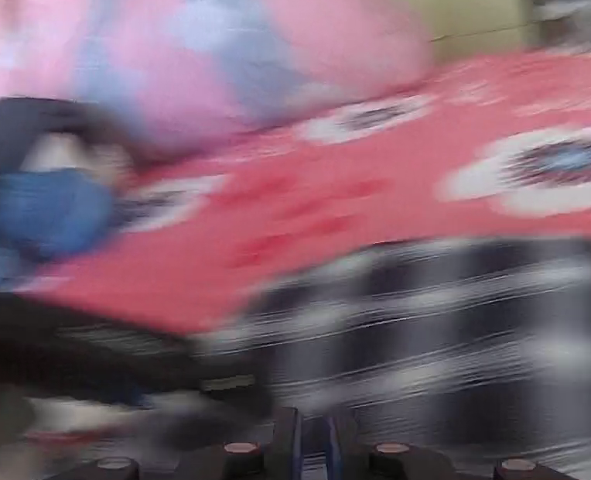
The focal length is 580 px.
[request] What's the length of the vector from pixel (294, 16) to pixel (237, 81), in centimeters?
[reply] Roughly 16.2 centimeters.
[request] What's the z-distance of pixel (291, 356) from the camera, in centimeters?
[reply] It's roughly 29.3 centimeters from the lens.
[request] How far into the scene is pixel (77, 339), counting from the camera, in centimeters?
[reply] Its depth is about 20.2 centimeters.
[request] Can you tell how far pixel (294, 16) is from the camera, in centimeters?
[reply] Approximately 102.3 centimeters.
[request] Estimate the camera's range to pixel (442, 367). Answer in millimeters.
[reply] Close to 228 millimeters.
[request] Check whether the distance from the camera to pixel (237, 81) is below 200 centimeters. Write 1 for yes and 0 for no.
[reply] 1
